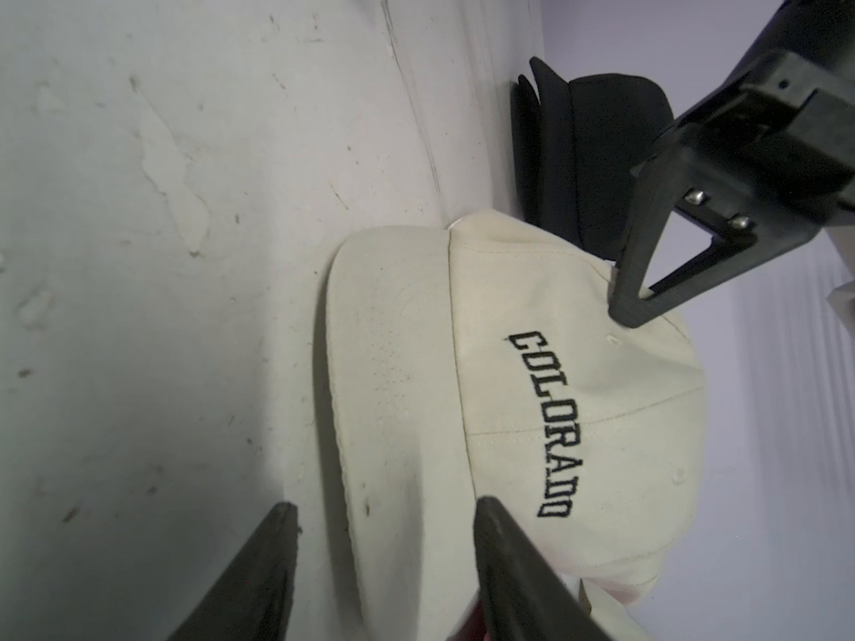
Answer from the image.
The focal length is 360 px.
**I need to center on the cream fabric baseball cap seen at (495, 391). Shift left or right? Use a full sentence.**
Relative to the end effector, the cream fabric baseball cap seen at (495, 391) falls on the right.

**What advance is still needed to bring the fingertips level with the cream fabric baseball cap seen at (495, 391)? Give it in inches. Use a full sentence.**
Moving straight along its axis, the tool tip reaches the level of the cream fabric baseball cap seen at (495, 391) after 3 in.

